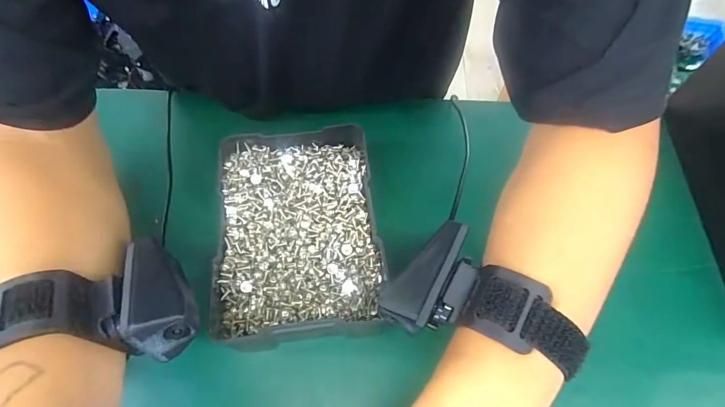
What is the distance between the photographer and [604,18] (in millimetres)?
182

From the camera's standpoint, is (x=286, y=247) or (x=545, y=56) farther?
(x=286, y=247)

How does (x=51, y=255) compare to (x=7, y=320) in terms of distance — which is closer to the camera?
(x=7, y=320)

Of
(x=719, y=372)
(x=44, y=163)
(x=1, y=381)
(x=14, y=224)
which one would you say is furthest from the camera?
(x=719, y=372)

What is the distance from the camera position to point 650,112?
20.2 centimetres

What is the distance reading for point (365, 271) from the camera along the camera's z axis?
265 millimetres

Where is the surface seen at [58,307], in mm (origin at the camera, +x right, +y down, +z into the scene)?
(-141, 48, 176)

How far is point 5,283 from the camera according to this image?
6.98 inches

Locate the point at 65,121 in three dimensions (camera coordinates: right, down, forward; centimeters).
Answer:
(-18.8, -5.2, 24.1)

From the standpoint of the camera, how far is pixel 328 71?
304 mm

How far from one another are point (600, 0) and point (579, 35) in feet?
0.052

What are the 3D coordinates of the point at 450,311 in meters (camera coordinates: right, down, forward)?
(0.048, 0.059, 0.209)

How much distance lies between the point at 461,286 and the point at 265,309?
129mm

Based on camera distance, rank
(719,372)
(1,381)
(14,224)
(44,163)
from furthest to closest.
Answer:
(719,372), (44,163), (14,224), (1,381)

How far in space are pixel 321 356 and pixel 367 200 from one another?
11.6 cm

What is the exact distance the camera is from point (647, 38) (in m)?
0.185

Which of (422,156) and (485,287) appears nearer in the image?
(485,287)

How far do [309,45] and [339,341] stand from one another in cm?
21.3

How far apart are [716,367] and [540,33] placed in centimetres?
26.6

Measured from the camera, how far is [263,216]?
278 mm

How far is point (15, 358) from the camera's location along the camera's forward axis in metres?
0.157

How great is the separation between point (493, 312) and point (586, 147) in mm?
101

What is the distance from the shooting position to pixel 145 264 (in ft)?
0.685
